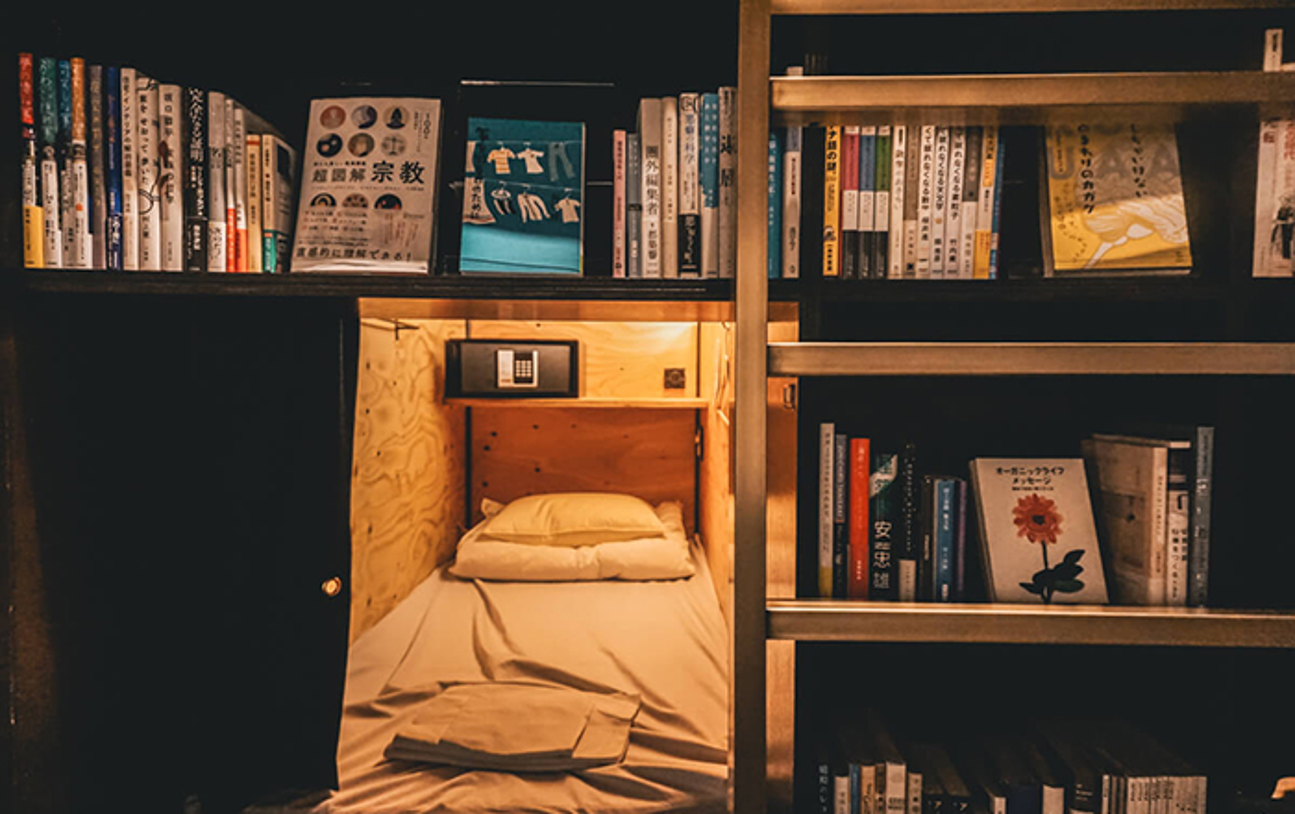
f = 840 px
Operator: Is the book with blue illustration at (524, 197) nearer the camera than the white pillow at (578, 557), or is it the reverse?
Options: the white pillow | the book with blue illustration
Robot: the book with blue illustration
Operator: Is the book with yellow cover at (1114, 200)'s width under 0.2 m?
Options: Yes | No
Robot: Yes
Operator: Is the japanese book at (30, 169) the larger one, or is the white pillow at (578, 557)?
Options: the japanese book | the white pillow
Robot: the white pillow
Operator: Please work out how wide the book with blue illustration at (524, 197) is.
Options: 0.256 m | 0.030 m | 0.126 m | 0.062 m
Robot: 0.126 m
Operator: Length of the straight line joining the white pillow at (578, 557) and the upright book cover at (369, 185)?
Options: 2.284 m | 8.294 m | 1.199 m | 4.353 m
Robot: 1.199 m
